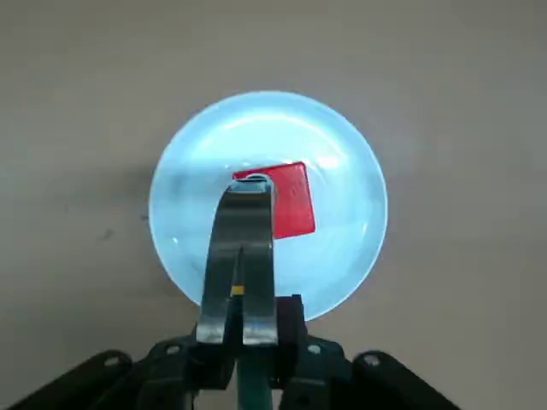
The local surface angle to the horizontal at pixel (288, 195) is 4 deg.
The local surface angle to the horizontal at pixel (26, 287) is 0 deg.
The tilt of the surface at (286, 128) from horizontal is 4 deg.
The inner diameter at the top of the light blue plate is 7.1in.
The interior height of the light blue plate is 0.6in.
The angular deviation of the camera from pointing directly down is 6 deg.
